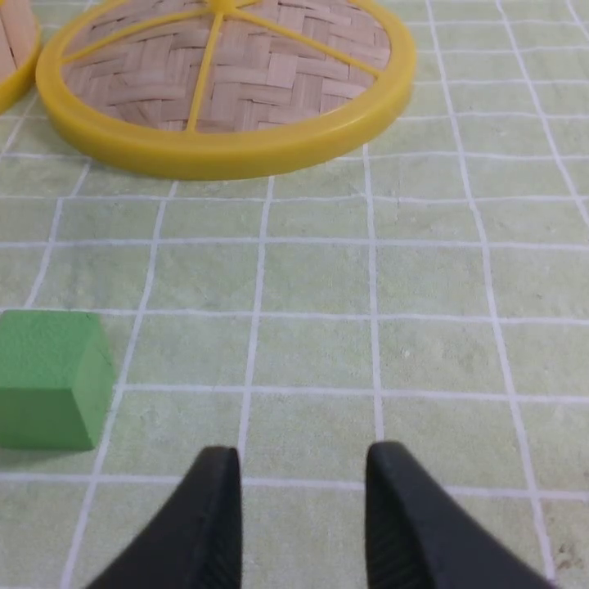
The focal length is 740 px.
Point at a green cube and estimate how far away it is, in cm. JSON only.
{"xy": [42, 377], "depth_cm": 24.2}
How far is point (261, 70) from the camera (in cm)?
40.2
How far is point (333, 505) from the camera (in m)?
0.243
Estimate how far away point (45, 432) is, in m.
0.256
